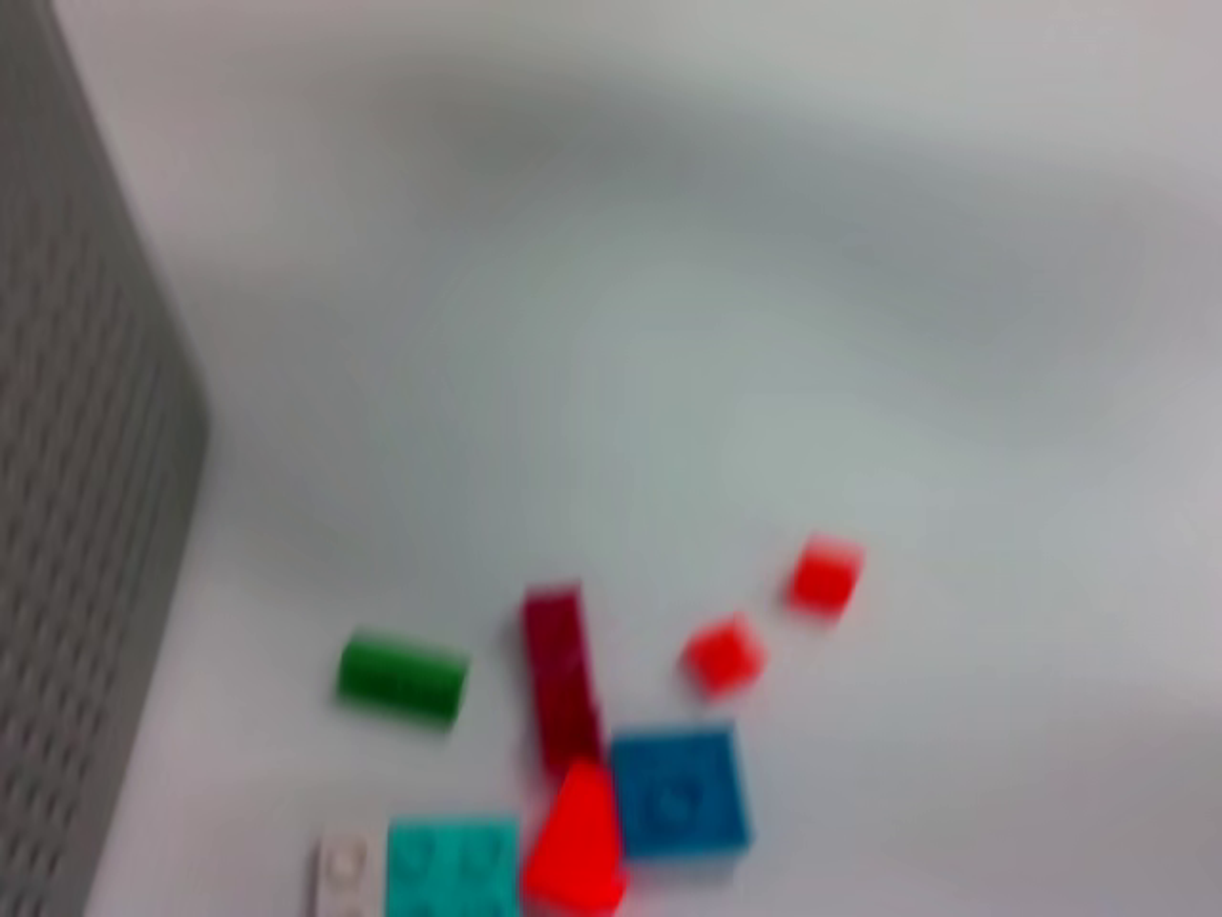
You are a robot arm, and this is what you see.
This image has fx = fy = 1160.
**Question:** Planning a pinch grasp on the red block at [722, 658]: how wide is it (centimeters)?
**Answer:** 1.9 cm

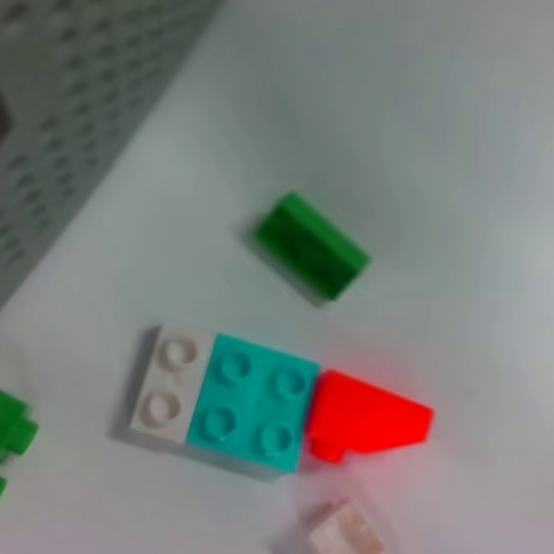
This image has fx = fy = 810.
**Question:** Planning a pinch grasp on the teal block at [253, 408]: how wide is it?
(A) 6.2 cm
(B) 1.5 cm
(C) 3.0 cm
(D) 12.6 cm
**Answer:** (C)

